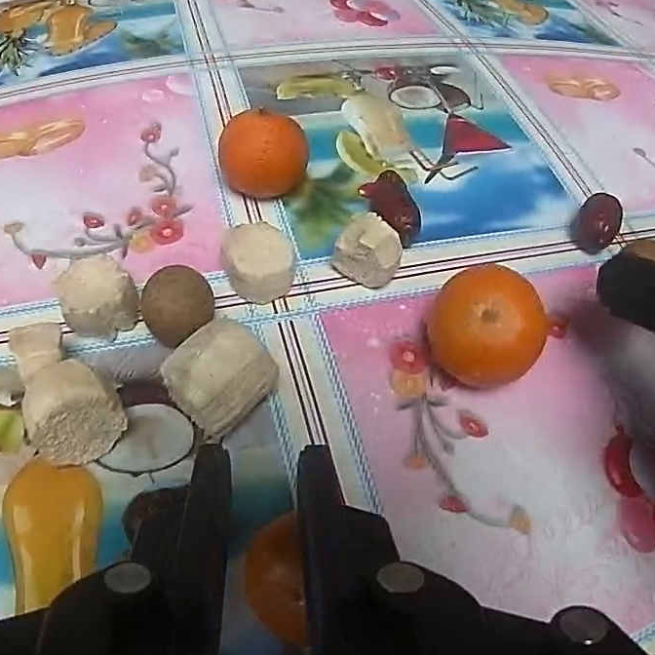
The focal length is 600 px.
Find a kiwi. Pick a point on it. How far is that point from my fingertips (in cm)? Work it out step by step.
Where the fingertips would meet: pixel (261, 464), depth ≈ 13.1 cm
Kiwi: pixel (179, 300), depth ≈ 17.1 cm
Ahead = object depth − fingertip depth = 17.1 − 13.1 = 4.0 cm
Right of the fingertips ≈ -2.3 cm
Down from the fingertips ≈ -3.7 cm
Straight-line distance = √(ahead² + right² + down²) = √(4.0² + (-2.3)² + (-3.7)²) = 5.9 cm
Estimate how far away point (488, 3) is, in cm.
35.0
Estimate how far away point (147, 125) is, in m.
0.25
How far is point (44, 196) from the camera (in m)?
0.23
